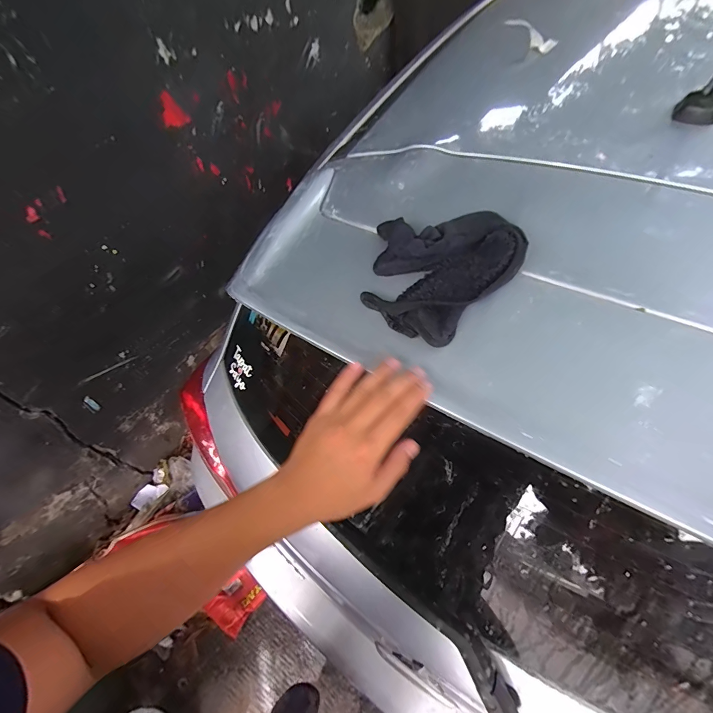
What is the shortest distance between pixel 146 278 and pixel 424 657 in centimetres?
122.4

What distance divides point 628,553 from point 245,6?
1.505 m

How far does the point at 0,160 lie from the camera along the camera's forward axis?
664 mm

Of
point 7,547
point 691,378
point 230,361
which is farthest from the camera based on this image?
point 7,547

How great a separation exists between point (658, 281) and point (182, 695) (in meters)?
1.834

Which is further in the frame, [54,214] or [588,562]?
[54,214]

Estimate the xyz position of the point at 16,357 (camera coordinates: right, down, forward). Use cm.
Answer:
(-86.9, 0.3, 93.6)

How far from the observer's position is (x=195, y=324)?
1.423 metres

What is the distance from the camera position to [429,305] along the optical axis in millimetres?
387

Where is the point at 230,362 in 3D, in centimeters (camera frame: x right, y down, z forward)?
(-26.1, 1.3, 75.9)

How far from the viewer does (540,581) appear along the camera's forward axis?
17.75 inches

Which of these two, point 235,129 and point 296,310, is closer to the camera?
point 296,310

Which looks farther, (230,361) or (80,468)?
(80,468)

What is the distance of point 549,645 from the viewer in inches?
18.35

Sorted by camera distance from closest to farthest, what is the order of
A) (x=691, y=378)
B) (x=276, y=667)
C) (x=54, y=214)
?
(x=691, y=378) < (x=54, y=214) < (x=276, y=667)

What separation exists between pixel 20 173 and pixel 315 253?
67.5 centimetres

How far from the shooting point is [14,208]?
2.509 feet

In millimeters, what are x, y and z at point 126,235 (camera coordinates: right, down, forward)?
(-661, -348, 1054)

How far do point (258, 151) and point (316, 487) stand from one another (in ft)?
4.446

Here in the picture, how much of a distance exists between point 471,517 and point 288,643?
51.45 inches

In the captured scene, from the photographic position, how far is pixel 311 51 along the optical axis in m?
1.328

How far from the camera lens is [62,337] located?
102.3cm

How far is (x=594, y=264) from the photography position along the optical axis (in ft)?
1.298
